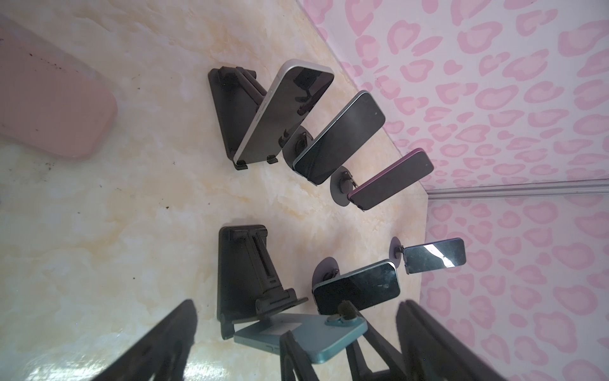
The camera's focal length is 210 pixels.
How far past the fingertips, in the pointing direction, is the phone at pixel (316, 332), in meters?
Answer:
About 0.05 m, forward only.
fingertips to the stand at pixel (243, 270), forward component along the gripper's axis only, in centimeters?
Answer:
15 cm.
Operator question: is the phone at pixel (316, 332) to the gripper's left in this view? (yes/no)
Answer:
no
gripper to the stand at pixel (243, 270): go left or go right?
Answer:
That's left.
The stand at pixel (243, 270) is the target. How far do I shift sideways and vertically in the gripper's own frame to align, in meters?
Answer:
The gripper should go 0.07 m to the left and 0.13 m down.
